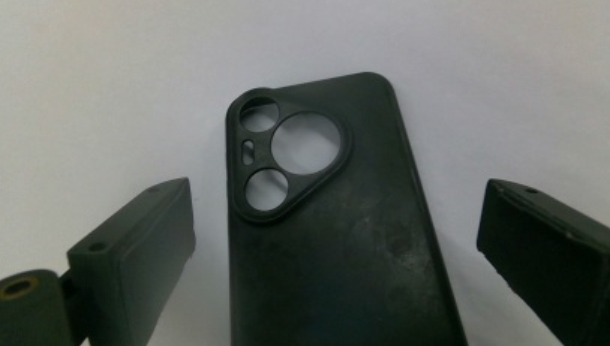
- Is point (528, 328) or point (165, 175) the nearer one?
- point (528, 328)
- Find the distance between point (375, 256) and the camera. (in millimetres)
- approximately 118 mm
- How do point (309, 312) and point (453, 167) compare, which is closer to the camera?
- point (309, 312)
- Point (501, 102) is how far from the camera? (in millimetres)
- approximately 143 mm
- What's the length of the vector from point (309, 312) to point (165, 175)? (in millimetres)
- approximately 93 mm
- Say the depth of point (95, 198). (in millimetres)
- approximately 158 mm
- Using depth, how far is point (453, 167) from point (528, 328)? (in millimetres)
- approximately 63 mm
